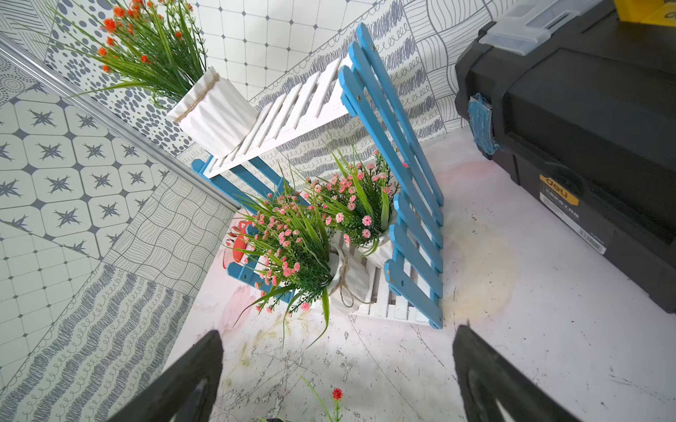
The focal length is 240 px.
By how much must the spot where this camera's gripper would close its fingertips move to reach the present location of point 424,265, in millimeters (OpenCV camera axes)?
(113, 18, 202)

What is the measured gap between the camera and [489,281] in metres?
0.317

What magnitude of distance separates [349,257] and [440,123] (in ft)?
1.125

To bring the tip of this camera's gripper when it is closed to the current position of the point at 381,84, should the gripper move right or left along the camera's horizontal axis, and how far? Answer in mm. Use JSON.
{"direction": "right", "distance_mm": 53}

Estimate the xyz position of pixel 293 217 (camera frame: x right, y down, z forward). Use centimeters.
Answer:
(-5.6, 1.4, 32.7)

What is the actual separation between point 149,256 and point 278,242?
583 millimetres

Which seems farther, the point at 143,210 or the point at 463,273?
the point at 143,210

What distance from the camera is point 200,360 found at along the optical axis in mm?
82

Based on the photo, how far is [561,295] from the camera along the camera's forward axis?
0.884 feet

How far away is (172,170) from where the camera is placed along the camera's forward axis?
80.9cm

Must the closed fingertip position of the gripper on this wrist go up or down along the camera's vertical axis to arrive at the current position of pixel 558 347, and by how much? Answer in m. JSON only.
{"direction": "down", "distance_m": 0.089}

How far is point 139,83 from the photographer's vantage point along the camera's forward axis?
281mm

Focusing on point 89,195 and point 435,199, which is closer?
point 435,199

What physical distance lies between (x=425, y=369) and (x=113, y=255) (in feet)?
2.616

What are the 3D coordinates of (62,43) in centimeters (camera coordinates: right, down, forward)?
(-63.8, -35.8, 55.3)

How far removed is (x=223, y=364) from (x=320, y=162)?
50.8 centimetres

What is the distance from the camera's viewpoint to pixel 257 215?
412 mm

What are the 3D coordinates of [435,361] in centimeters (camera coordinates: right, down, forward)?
(13.0, 18.6, 30.5)

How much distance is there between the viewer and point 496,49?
0.281 metres

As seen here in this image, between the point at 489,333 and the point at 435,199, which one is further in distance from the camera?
the point at 435,199

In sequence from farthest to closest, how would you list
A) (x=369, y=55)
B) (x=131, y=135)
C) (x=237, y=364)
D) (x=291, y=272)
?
1. (x=131, y=135)
2. (x=237, y=364)
3. (x=291, y=272)
4. (x=369, y=55)

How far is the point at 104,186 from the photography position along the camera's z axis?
0.659m

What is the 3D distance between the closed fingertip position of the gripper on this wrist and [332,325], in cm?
35.4

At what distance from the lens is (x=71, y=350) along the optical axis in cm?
55.6

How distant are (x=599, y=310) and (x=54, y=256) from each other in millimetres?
994

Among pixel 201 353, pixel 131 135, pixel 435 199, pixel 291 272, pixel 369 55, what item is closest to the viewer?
pixel 201 353

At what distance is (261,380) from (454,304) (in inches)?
14.54
